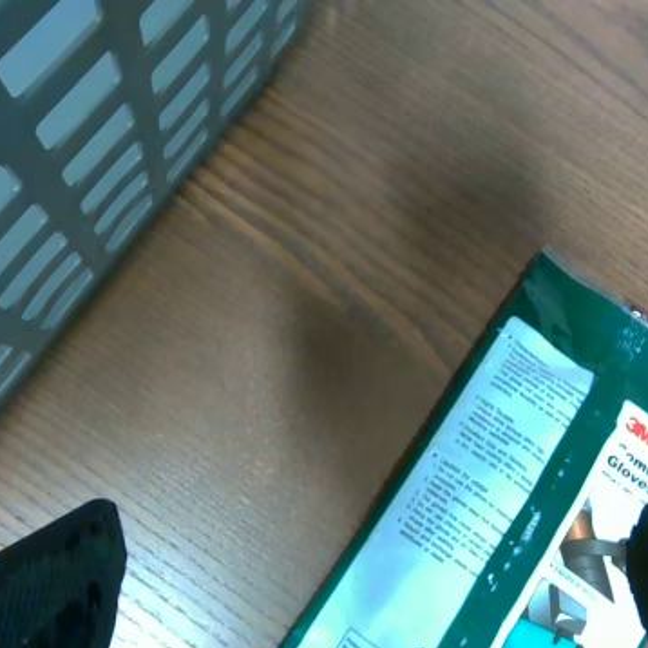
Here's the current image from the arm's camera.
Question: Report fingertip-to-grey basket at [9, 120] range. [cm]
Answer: About 10.8cm

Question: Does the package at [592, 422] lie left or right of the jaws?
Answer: Right

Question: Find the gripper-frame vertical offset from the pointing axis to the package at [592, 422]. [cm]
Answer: 9.2cm down

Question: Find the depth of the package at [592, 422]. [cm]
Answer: About 28.0cm

